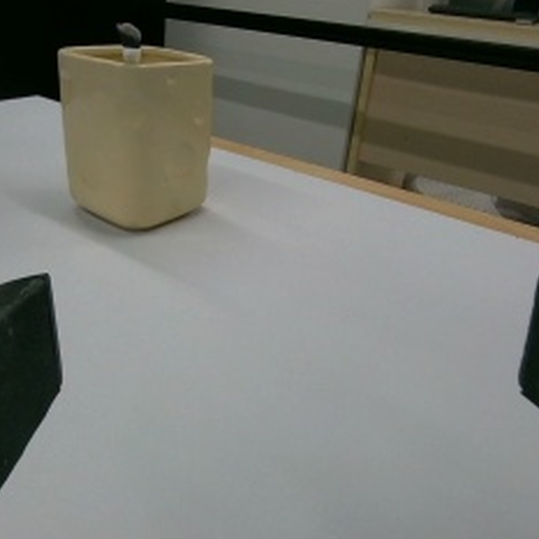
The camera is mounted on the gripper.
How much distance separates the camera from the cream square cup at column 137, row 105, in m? The depth is 0.298 m.
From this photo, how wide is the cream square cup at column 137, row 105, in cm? About 9.6 cm, judging by the image.
